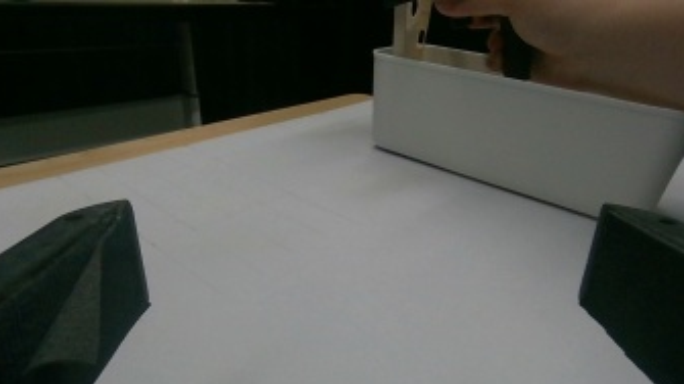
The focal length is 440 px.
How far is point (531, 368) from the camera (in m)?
0.22
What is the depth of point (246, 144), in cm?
46.8
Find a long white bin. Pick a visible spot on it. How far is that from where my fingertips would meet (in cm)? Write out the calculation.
Where the fingertips would meet: at (361, 226), depth ≈ 10.8 cm
Long white bin: at (521, 127), depth ≈ 36.3 cm
Forward = object depth − fingertip depth = 36.3 − 10.8 = 25.5 cm
Right of the fingertips ≈ 14.3 cm
Down from the fingertips ≈ -9.2 cm
Total distance = √(forward² + right² + down²) = √(25.5² + 14.3² + (-9.2)²) = 30.6 cm
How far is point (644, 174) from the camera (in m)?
0.33
